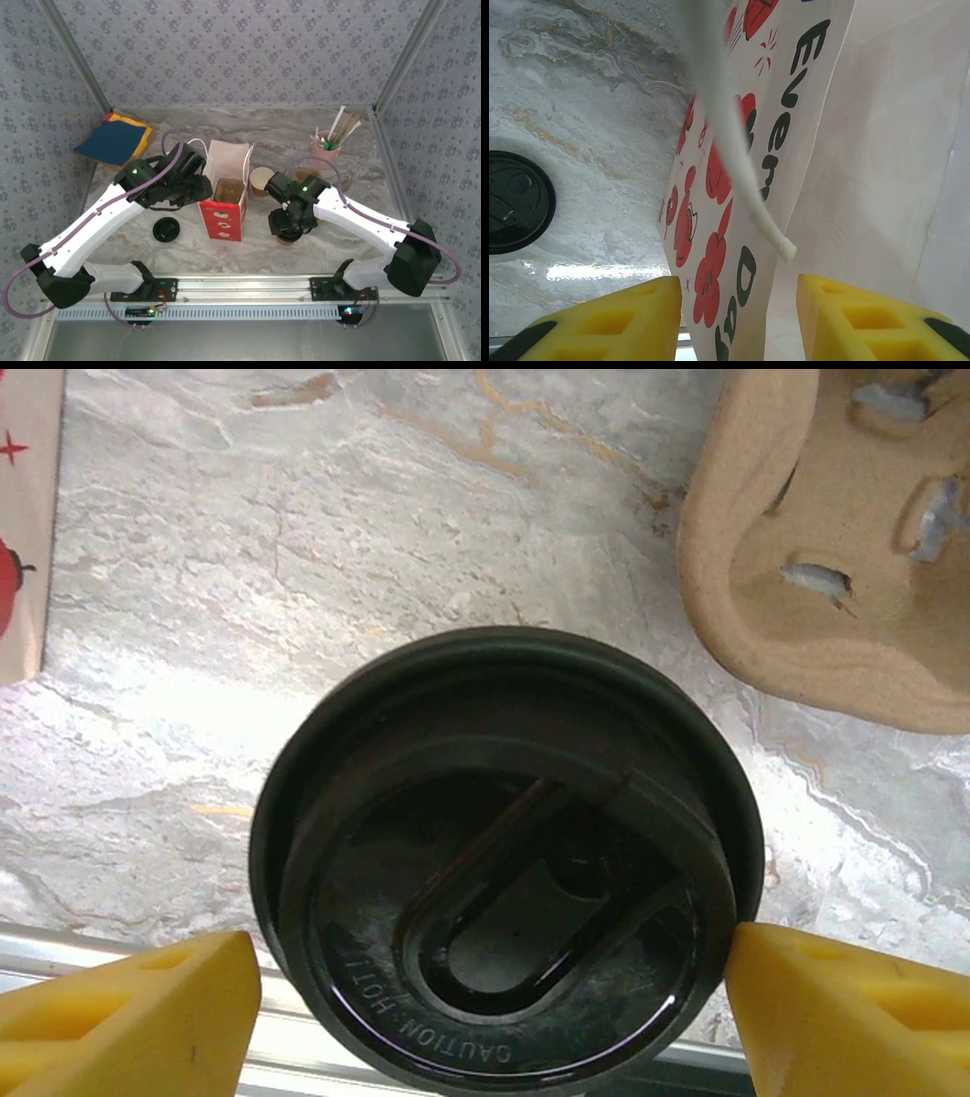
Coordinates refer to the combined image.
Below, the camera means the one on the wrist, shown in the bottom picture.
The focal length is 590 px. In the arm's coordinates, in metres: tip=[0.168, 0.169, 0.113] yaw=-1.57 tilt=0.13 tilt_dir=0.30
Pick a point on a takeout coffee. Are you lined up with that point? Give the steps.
Takeout coffee: at (499, 854)
Going straight down, the gripper lands at: (493, 957)
Offset right in the picture ≈ 0.001 m
Offset up in the picture ≈ 0.021 m
Picture right, in the arm's axes = (cos(yaw), sin(yaw)) = (cos(-1.57), sin(-1.57)) = (0.001, -1.000)
Picture up, in the arm's axes = (-sin(yaw), cos(yaw)) = (1.000, 0.001)
Move = offset right × picture right + offset up × picture up = 0.001 × (0.001, -1.000) + 0.021 × (1.000, 0.001) = (0.021, -0.001) m
New position = tip + move = (0.168, 0.169) + (0.021, -0.001) = (0.189, 0.168) m
Length of the move = √(0.021² + (-0.001)²) = 0.021 m
Lined up (within 0.02 m)? 0.021 ≥ 0.02, so no
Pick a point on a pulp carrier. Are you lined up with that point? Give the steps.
Pulp carrier: at (849, 536)
Going straight down, the gripper lands at: (493, 957)
Offset right in the picture ≈ 0.099 m
Offset up in the picture ≈ 0.062 m
Picture right, in the arm's axes = (cos(yaw), sin(yaw)) = (cos(-1.57), sin(-1.57)) = (0.001, -1.000)
Picture up, in the arm's axes = (-sin(yaw), cos(yaw)) = (1.000, 0.001)
Move = offset right × picture right + offset up × picture up = 0.099 × (0.001, -1.000) + 0.062 × (1.000, 0.001) = (0.062, -0.099) m
New position = tip + move = (0.168, 0.169) + (0.062, -0.099) = (0.230, 0.070) m
Length of the move = √(0.062² + (-0.099)²) = 0.117 m
Lined up (within 0.02 m)? 0.117 ≥ 0.02, so no
